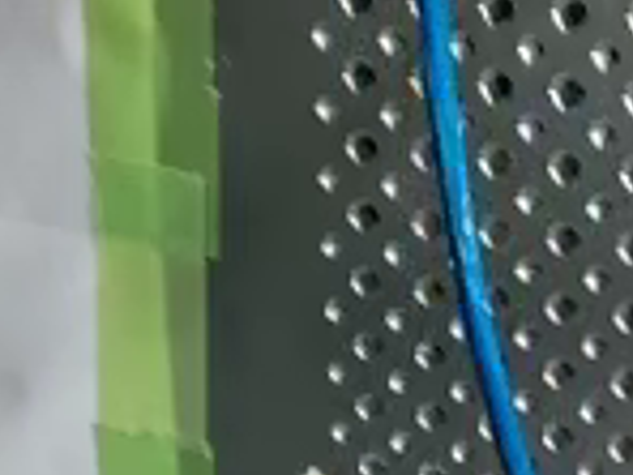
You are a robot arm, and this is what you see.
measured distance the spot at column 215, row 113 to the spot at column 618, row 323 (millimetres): 130
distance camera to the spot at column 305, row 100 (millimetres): 371
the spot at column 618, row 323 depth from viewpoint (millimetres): 343
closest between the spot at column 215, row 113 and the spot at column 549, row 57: spot at column 549, row 57
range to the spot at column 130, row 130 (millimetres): 402
